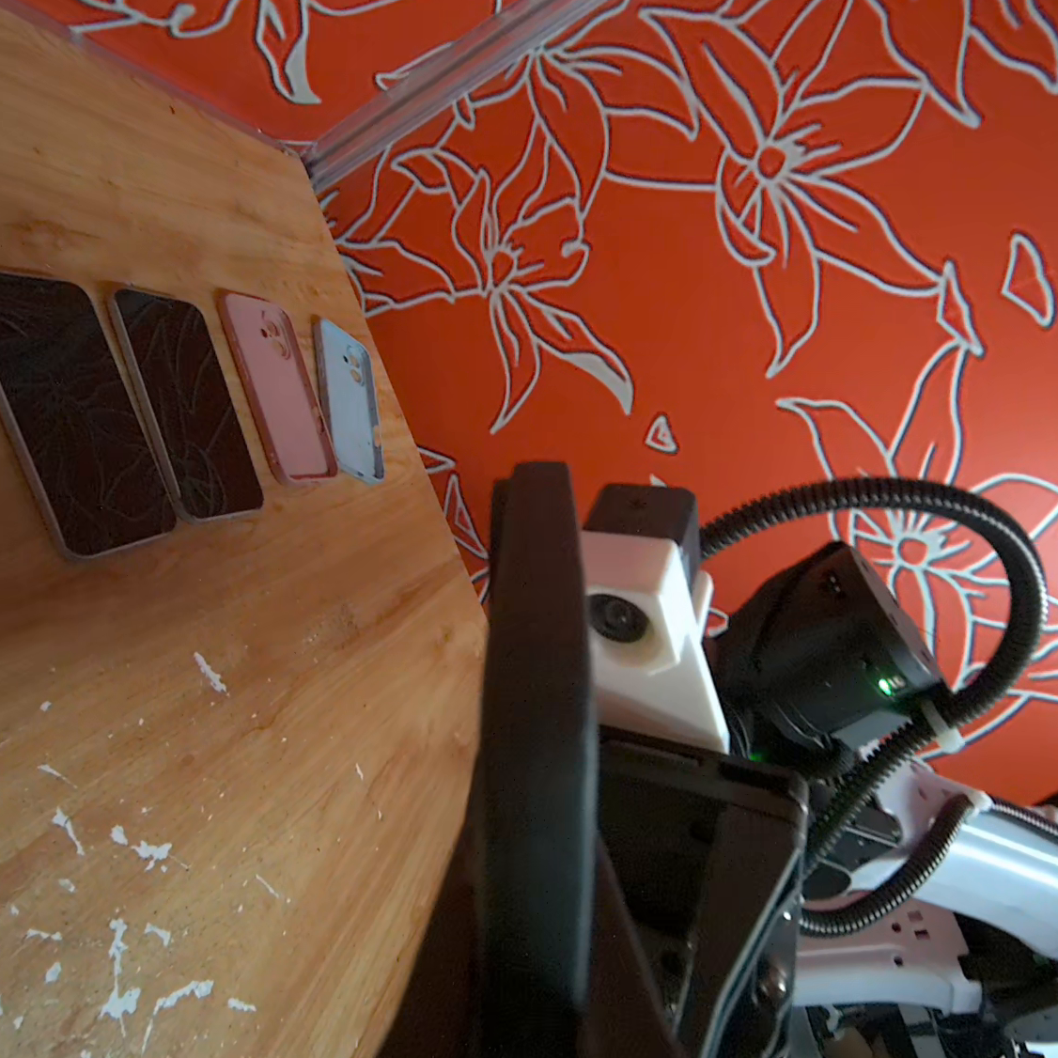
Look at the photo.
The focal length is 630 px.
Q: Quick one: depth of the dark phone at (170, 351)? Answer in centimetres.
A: Looks like 41.9 centimetres.
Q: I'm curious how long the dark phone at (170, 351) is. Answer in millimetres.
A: Roughly 148 millimetres.
